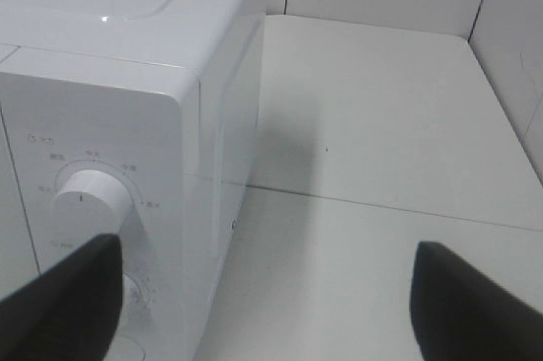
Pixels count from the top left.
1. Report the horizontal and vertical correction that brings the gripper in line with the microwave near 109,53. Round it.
Move 8 cm left and 3 cm up to align with the microwave near 109,53.
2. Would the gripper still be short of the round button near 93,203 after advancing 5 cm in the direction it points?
Yes.
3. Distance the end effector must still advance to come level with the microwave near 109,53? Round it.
The microwave near 109,53: 15 cm.
